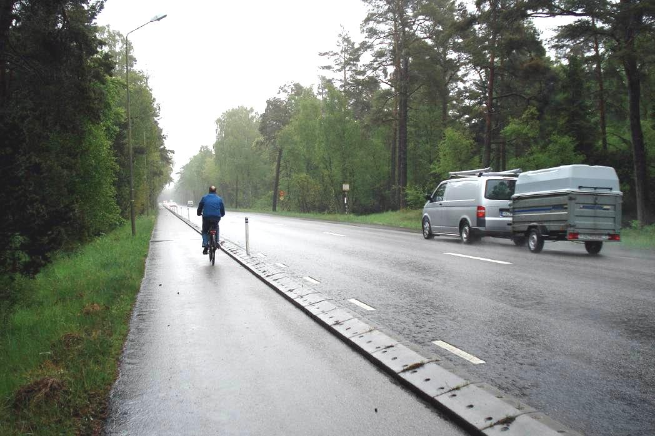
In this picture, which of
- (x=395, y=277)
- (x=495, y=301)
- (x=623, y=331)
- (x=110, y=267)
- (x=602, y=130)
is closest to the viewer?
(x=623, y=331)

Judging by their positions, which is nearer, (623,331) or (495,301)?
(623,331)

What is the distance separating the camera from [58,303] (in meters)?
7.78

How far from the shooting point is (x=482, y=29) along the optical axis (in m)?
23.6

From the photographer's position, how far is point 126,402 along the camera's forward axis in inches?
156

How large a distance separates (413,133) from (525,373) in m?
45.4

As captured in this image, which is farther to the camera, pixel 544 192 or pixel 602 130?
pixel 602 130

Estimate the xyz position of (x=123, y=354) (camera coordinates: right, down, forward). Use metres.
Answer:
(-2.16, 1.45, 5.26)

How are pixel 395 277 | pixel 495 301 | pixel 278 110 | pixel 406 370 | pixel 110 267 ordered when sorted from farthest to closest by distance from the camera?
pixel 278 110 → pixel 110 267 → pixel 395 277 → pixel 495 301 → pixel 406 370

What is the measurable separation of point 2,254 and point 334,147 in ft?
133

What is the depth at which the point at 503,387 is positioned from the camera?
13.1ft

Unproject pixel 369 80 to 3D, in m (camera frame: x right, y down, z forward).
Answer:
(2.80, -9.30, 33.50)

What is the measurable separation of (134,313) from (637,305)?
277 inches

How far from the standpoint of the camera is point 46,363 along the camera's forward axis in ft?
15.6

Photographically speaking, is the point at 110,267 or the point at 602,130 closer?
the point at 110,267

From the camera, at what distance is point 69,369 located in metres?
4.58

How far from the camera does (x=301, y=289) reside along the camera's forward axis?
8.37 meters

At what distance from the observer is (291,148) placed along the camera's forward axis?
2394 inches

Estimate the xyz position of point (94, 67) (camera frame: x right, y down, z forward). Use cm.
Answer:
(-647, -416, 1376)

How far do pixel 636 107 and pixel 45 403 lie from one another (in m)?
22.7

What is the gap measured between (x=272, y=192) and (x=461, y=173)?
201 feet

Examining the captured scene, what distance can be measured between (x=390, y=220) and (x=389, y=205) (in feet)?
62.5

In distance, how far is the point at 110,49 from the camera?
40.8 m
